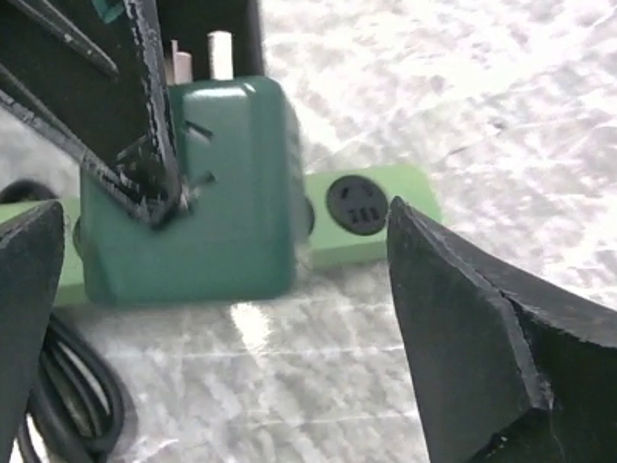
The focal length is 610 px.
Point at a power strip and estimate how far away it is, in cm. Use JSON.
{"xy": [349, 202], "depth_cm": 33.4}
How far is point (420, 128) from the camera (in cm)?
40.4
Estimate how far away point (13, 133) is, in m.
0.387
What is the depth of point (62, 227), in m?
0.151
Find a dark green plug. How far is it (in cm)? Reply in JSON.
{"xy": [233, 246], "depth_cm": 15.4}
